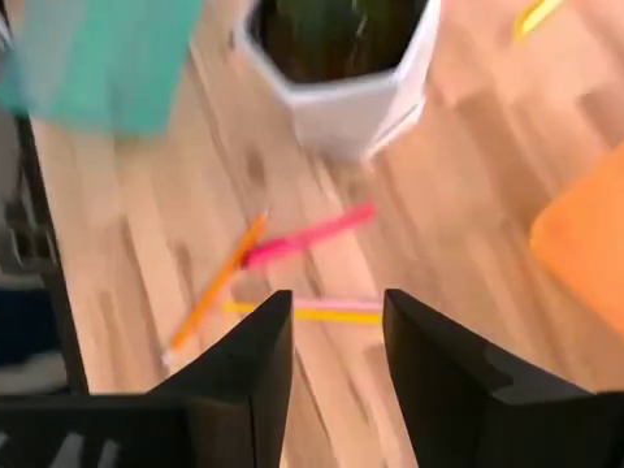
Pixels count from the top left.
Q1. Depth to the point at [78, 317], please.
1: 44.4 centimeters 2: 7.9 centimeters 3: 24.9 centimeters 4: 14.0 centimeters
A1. 1

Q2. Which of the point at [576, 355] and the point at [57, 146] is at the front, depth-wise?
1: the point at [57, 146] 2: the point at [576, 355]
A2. 2

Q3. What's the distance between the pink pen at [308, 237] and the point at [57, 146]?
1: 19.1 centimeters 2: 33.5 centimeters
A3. 2

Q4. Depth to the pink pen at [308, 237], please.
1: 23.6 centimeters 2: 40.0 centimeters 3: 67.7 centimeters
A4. 2

